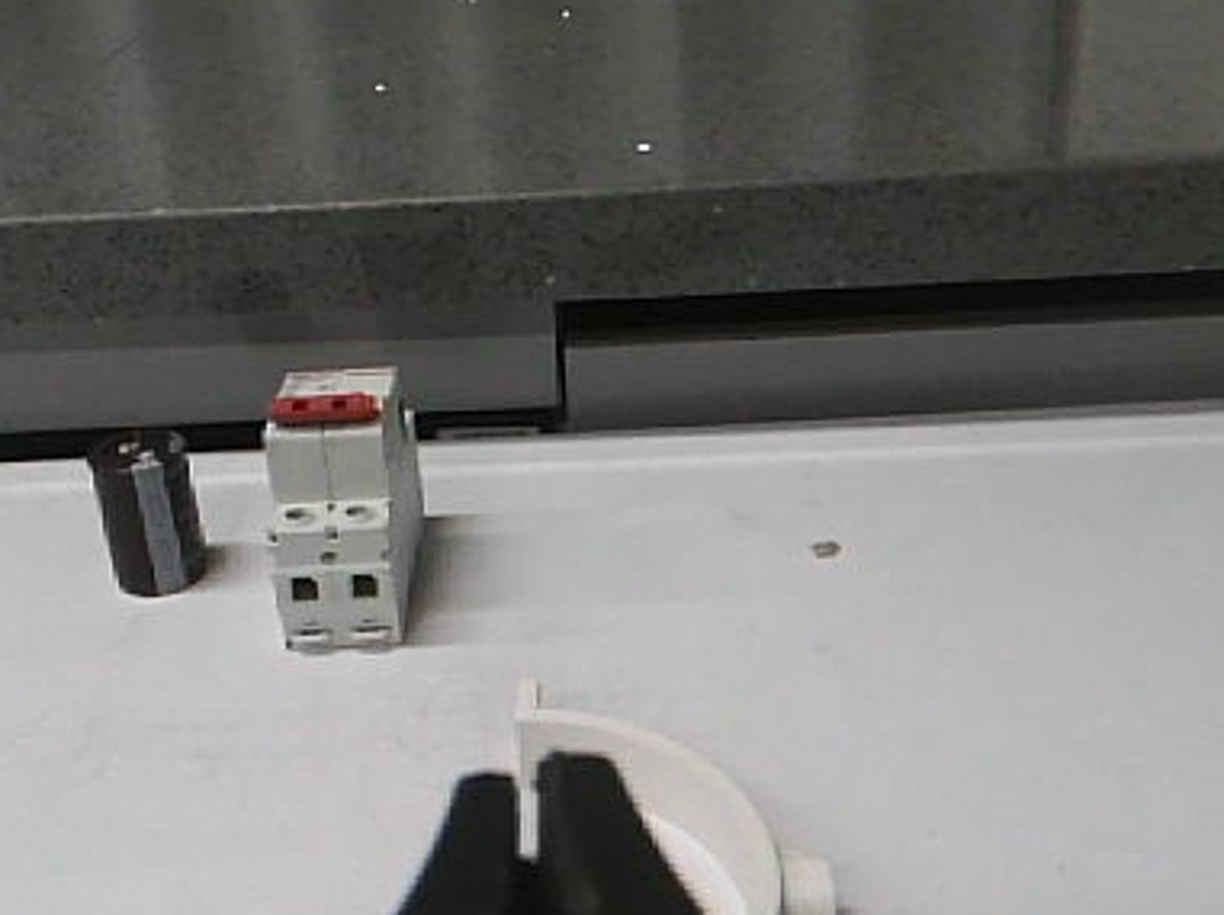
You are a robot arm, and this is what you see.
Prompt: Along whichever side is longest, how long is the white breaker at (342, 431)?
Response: approx. 3.2 in

